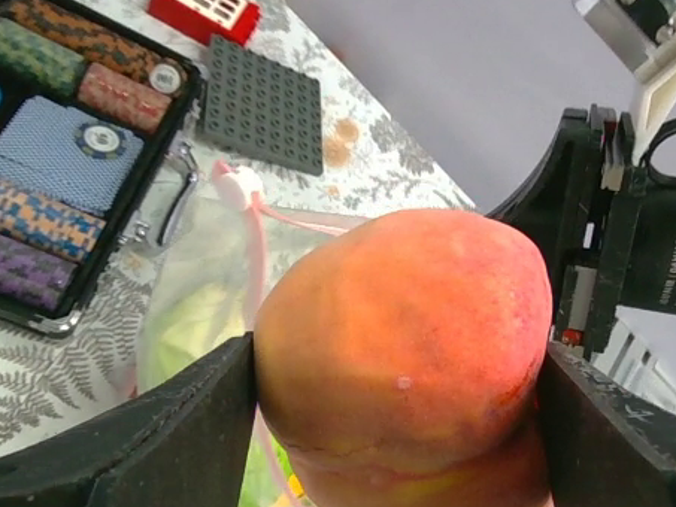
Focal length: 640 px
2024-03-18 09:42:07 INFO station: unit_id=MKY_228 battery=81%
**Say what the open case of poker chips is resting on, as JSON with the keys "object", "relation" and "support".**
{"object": "open case of poker chips", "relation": "on", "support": "patterned tablecloth"}

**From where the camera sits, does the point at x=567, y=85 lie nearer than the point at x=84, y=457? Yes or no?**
no

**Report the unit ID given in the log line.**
The unit ID is MKY_228.

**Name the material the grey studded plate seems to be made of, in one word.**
Plastic

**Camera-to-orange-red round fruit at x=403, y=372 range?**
120 mm

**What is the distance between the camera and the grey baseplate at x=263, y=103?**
671 mm

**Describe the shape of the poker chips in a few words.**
Flat and round, like discs

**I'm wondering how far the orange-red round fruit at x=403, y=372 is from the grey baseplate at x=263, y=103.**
584 mm

